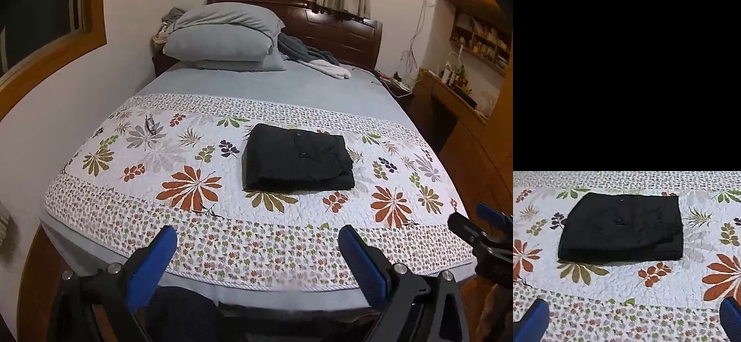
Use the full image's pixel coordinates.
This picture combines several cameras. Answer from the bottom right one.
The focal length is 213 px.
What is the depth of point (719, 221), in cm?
60.1
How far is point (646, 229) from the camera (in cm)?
57.7
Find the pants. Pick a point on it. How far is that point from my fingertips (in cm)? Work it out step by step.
Where the fingertips would meet: pixel (635, 297), depth ≈ 12.9 cm
Pants: pixel (622, 228), depth ≈ 58.9 cm
Forward = object depth − fingertip depth = 58.9 − 12.9 = 46.0 cm
Right of the fingertips ≈ -3.4 cm
Down from the fingertips ≈ -6.7 cm
Straight-line distance = √(forward² + right² + down²) = √(46.0² + (-3.4)² + (-6.7)²) = 46.6 cm
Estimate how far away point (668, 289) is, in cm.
46.4
